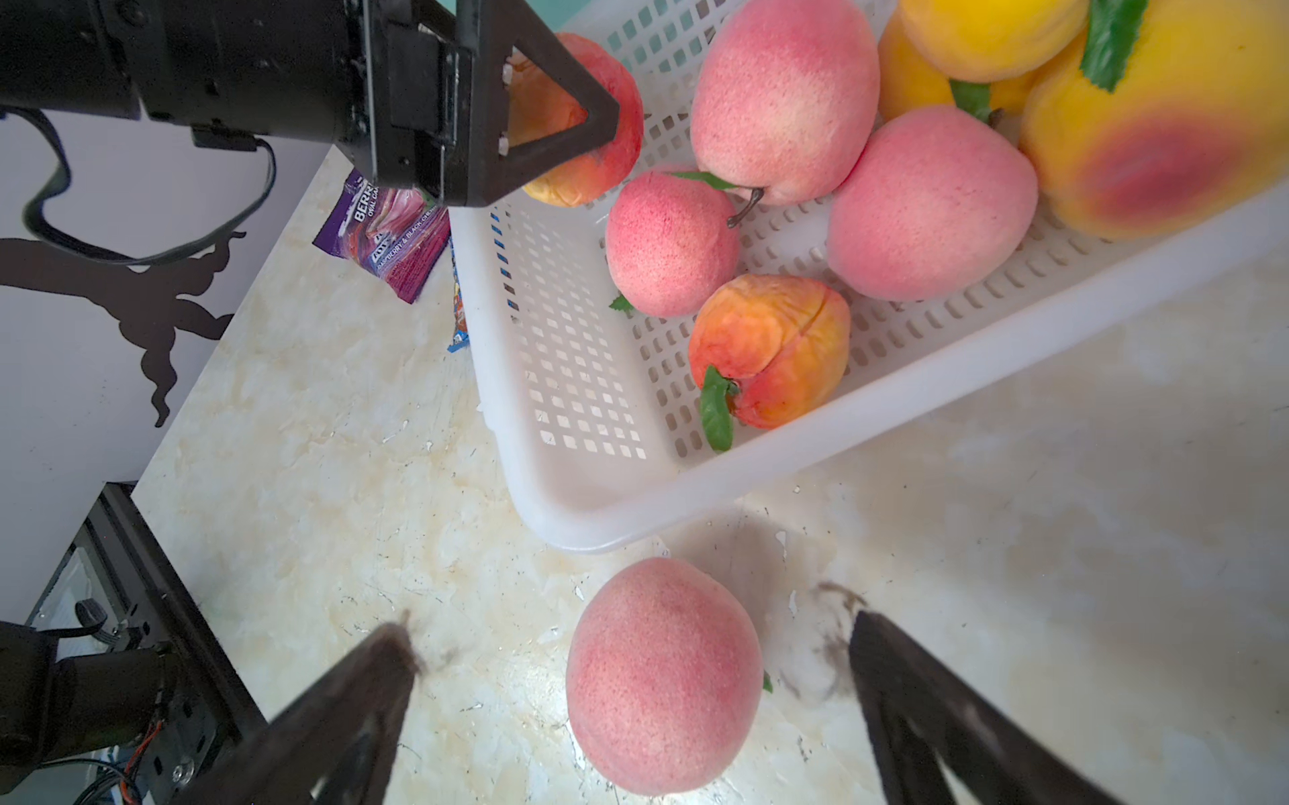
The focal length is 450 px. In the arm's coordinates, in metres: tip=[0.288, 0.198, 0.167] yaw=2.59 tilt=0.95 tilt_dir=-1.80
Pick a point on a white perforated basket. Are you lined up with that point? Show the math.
White perforated basket: pixel (611, 465)
Where the gripper would land if lowered straight down: (731, 628)
Gap right in the picture ≈ -0.053 m
Gap up in the picture ≈ 0.065 m
Picture right, in the arm's axes = (cos(yaw), sin(yaw)) = (cos(2.59), sin(2.59)) = (-0.852, 0.524)
Picture up, in the arm's axes = (-sin(yaw), cos(yaw)) = (-0.524, -0.852)
Move = gap right × picture right + gap up × picture up = -0.053 × (-0.852, 0.524) + 0.065 × (-0.524, -0.852) = (0.011, -0.083) m
New position = tip + move = (0.288, 0.198) + (0.011, -0.083) = (0.299, 0.115) m
Length of the move = √(0.011² + (-0.083)²) = 0.084 m
Lined up (within 0.02 m)? 0.084 ≥ 0.02, so no
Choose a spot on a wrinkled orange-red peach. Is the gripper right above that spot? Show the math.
Wrinkled orange-red peach: pixel (544, 107)
Where the gripper would land if lowered straight down: (731, 628)
Gap right in the picture ≈ -0.049 m
Gap up in the picture ≈ 0.196 m
Picture right, in the arm's axes = (cos(yaw), sin(yaw)) = (cos(2.59), sin(2.59)) = (-0.852, 0.524)
Picture up, in the arm's axes = (-sin(yaw), cos(yaw)) = (-0.524, -0.852)
Move = gap right × picture right + gap up × picture up = -0.049 × (-0.852, 0.524) + 0.196 × (-0.524, -0.852) = (-0.061, -0.193) m
New position = tip + move = (0.288, 0.198) + (-0.061, -0.193) = (0.227, 0.005) m
Length of the move = √((-0.061)² + (-0.193)²) = 0.202 m
Lined up (within 0.02 m)? 0.202 ≥ 0.02, so no
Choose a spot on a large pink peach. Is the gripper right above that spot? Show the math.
Large pink peach: pixel (664, 655)
Where the gripper would land if lowered straight down: (731, 628)
Gap right in the picture ≈ -0.020 m
Gap up in the picture ≈ -0.009 m
Picture right, in the arm's axes = (cos(yaw), sin(yaw)) = (cos(2.59), sin(2.59)) = (-0.852, 0.524)
Picture up, in the arm's axes = (-sin(yaw), cos(yaw)) = (-0.524, -0.852)
Move = gap right × picture right + gap up × picture up = -0.020 × (-0.852, 0.524) + (-0.009) × (-0.524, -0.852) = (0.022, -0.003) m
New position = tip + move = (0.288, 0.198) + (0.022, -0.003) = (0.310, 0.195) m
Length of the move = √(0.022² + (-0.003)²) = 0.022 m
Lined up (within 0.02 m)? 0.022 ≥ 0.02, so no
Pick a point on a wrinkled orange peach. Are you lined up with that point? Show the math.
Wrinkled orange peach: pixel (772, 328)
Where the gripper would land if lowered straight down: (731, 628)
Gap right in the picture ≈ 0.031 m
Gap up in the picture ≈ 0.108 m
Picture right, in the arm's axes = (cos(yaw), sin(yaw)) = (cos(2.59), sin(2.59)) = (-0.852, 0.524)
Picture up, in the arm's axes = (-sin(yaw), cos(yaw)) = (-0.524, -0.852)
Move = gap right × picture right + gap up × picture up = 0.031 × (-0.852, 0.524) + 0.108 × (-0.524, -0.852) = (-0.083, -0.076) m
New position = tip + move = (0.288, 0.198) + (-0.083, -0.076) = (0.205, 0.122) m
Length of the move = √((-0.083)² + (-0.076)²) = 0.113 m
Lined up (within 0.02 m)? 0.113 ≥ 0.02, so no
